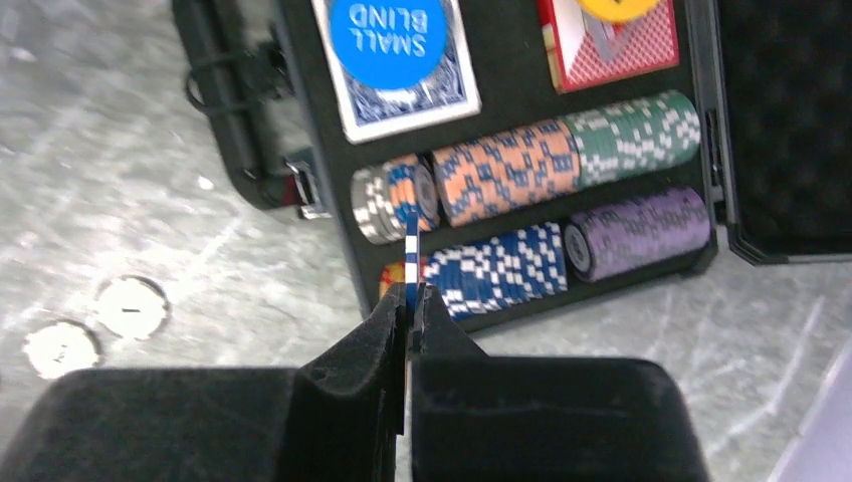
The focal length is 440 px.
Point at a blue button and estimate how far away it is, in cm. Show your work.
Location: (389, 32)
Opposite edges: (333, 44), (445, 44)
Size in the image = 445 − 333 = 112 px
Physical size ≈ 4.9 cm
Distance from the camera = focal length × physical size / size in the image = 440 × 4.9 / 112 = 19.2 cm
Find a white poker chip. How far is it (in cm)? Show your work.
Location: (63, 346)
Opposite edges: (29, 358), (96, 338)
Size in the image = √((96 − 29)² + (358 − 338)²) = 70 px
Physical size ≈ 4.1 cm
Distance from the camera = focal length × physical size / size in the image = 440 × 4.1 / 70 = 25.8 cm
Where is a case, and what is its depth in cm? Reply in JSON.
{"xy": [762, 72], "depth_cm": 23.0}
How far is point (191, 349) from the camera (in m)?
0.28
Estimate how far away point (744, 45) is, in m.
0.23
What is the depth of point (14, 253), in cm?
25.2
